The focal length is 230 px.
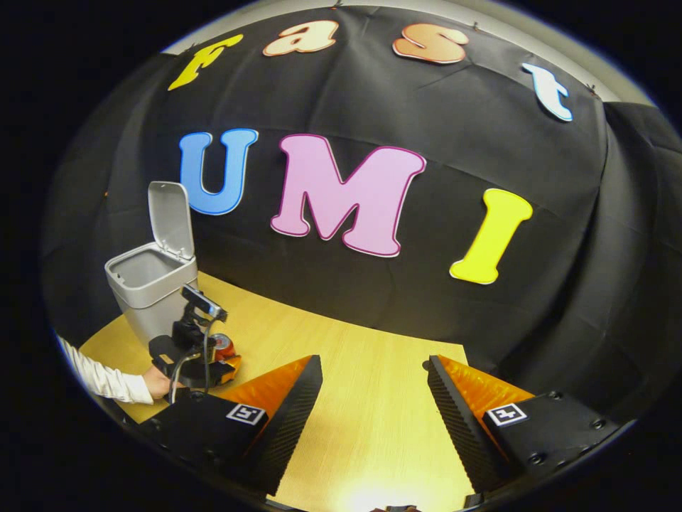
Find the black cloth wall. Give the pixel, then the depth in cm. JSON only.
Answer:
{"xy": [415, 299], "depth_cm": 72.6}

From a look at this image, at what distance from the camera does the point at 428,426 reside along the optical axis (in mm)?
419

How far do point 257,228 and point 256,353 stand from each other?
17.43 inches

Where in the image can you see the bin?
(147,280)

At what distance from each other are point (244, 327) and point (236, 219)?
0.402 m

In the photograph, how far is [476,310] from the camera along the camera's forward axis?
2.279 ft

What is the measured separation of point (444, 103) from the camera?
45.5 cm

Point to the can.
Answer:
[224, 346]

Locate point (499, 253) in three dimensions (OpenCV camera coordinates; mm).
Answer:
(494, -12, 589)

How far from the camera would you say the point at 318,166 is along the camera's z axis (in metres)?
0.602

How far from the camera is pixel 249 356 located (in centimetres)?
55.9

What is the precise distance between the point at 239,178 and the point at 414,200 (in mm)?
534

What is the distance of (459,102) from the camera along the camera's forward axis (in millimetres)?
442

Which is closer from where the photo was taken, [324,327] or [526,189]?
[526,189]

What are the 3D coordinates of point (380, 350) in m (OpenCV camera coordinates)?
(0.128, 0.372, 0.715)

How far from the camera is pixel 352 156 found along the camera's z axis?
0.573 m

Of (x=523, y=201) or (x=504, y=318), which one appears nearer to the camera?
(x=523, y=201)

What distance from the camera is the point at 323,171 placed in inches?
23.84

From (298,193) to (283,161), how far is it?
120 mm
